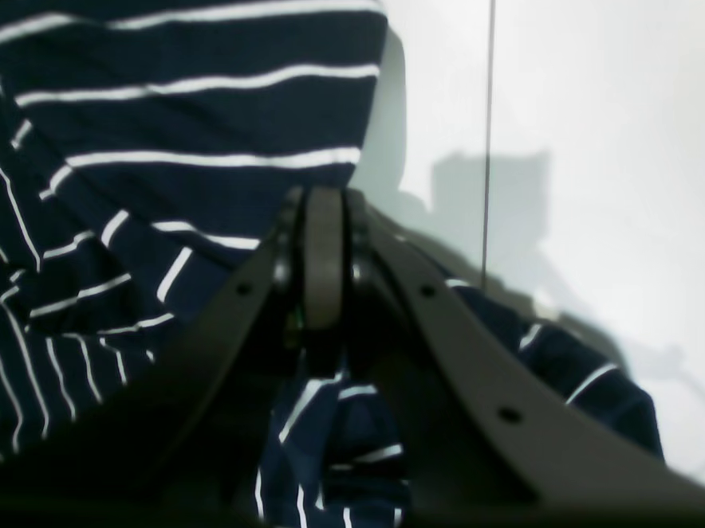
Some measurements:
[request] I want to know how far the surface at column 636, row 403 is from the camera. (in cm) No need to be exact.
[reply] 15 cm.
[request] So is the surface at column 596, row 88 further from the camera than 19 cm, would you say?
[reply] No.
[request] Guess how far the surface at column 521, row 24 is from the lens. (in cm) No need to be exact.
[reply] 15 cm.
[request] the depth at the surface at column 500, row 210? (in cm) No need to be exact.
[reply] 17 cm.
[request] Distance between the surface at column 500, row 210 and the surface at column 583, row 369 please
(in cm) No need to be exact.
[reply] 6 cm.
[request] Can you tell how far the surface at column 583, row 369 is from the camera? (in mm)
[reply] 153 mm.
